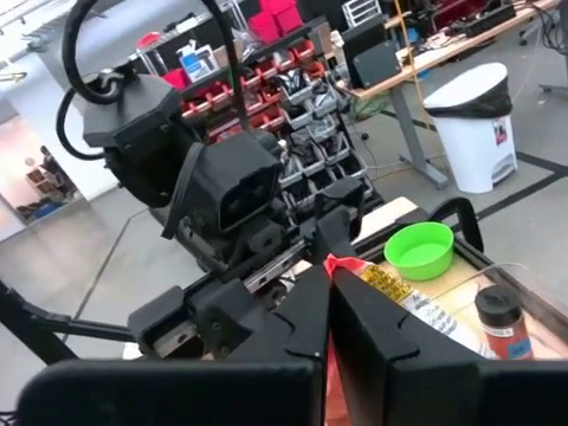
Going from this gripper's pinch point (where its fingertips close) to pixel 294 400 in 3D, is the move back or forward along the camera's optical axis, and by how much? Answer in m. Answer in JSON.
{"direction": "back", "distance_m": 0.074}

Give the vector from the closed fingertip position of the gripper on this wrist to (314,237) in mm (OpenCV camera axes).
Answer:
(8, -3, 148)

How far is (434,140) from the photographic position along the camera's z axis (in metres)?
2.939

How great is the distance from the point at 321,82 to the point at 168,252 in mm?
2119

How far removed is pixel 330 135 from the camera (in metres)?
2.315

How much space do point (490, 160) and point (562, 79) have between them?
4.643 feet

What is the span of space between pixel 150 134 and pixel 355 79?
2168 millimetres

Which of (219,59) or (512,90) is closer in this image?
(219,59)

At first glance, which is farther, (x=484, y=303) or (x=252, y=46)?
(x=252, y=46)

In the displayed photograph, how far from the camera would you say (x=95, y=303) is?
328.4 centimetres

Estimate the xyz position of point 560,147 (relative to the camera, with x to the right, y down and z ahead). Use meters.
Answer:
(1.643, -0.391, 2.232)

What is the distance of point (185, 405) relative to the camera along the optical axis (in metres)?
0.036

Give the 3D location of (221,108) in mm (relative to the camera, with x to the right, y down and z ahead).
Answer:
(-357, -602, 2206)

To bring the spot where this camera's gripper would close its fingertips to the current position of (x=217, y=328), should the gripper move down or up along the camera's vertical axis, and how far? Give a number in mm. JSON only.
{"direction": "down", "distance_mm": 46}

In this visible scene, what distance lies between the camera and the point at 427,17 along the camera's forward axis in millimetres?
2526

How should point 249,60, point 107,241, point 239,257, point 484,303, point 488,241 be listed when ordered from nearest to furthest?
point 239,257
point 484,303
point 488,241
point 249,60
point 107,241

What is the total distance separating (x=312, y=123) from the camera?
7.426 ft

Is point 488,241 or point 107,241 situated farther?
point 107,241

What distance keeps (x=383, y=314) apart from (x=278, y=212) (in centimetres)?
18.5

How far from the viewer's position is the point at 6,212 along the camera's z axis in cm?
491.9

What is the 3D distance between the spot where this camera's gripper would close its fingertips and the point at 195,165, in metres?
0.131

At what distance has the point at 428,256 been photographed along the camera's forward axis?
657 mm

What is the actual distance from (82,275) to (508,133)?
397.1 centimetres

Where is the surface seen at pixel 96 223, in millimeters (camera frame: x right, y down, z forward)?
(-2516, 135, 5138)

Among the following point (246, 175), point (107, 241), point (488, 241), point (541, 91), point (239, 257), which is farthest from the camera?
point (107, 241)

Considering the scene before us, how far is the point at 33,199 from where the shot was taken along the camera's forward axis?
5.005 meters

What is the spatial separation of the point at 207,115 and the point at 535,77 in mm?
2756
